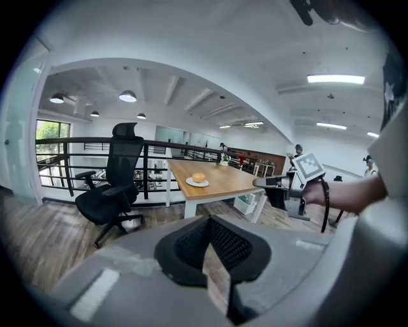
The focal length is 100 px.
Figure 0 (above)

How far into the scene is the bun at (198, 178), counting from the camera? Somewhere near 0.62 meters.
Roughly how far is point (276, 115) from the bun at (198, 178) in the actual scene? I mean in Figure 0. About 3.54 meters apart.
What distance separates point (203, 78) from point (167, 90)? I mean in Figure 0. Approximately 4.16 meters.
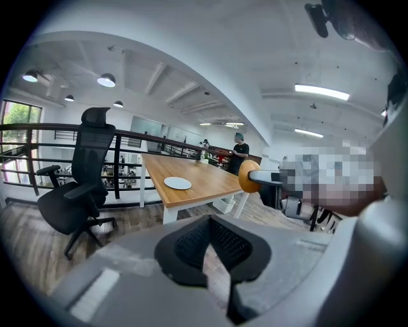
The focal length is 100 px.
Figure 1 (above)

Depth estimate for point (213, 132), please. Around 6.89 meters.
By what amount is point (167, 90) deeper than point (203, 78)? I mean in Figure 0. Depth difference is 2.78 meters.
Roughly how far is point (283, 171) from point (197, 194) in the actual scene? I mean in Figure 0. Somewhere around 5.72 meters.
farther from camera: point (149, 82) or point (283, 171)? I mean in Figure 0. I'd go with point (283, 171).
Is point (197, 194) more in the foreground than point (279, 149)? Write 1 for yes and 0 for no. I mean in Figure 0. 1
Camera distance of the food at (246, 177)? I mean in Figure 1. I'd say 0.23 meters.
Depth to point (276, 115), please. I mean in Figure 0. Somewhere near 2.56 meters.
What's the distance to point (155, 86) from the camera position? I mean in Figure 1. The camera is 3.93 meters from point (155, 86).
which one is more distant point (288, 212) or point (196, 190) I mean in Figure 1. Point (196, 190) is farther.
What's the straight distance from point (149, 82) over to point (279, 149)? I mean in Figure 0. roughly 7.40 meters
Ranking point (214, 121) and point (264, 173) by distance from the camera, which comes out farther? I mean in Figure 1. Point (214, 121), it's more distant.
